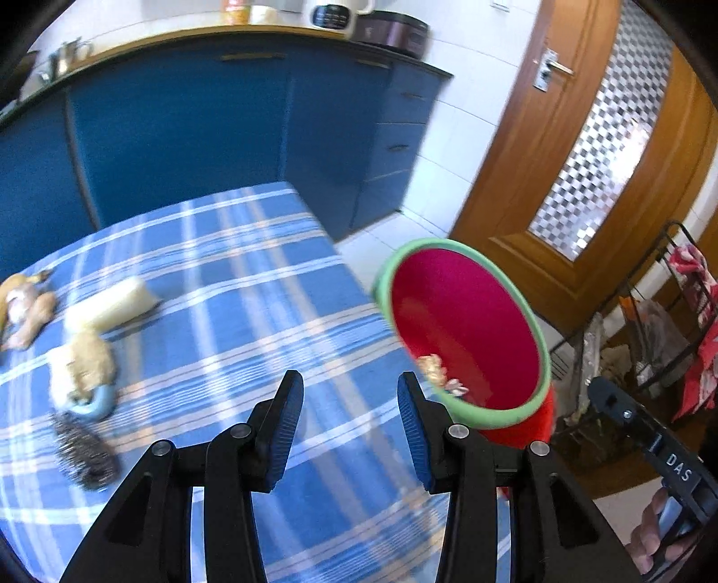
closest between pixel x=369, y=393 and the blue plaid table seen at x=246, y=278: pixel x=369, y=393
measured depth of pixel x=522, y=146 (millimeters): 730
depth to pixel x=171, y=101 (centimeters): 30.8
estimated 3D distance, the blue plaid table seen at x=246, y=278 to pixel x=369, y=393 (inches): 5.8
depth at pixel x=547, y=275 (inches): 37.9
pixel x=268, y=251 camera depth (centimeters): 27.0
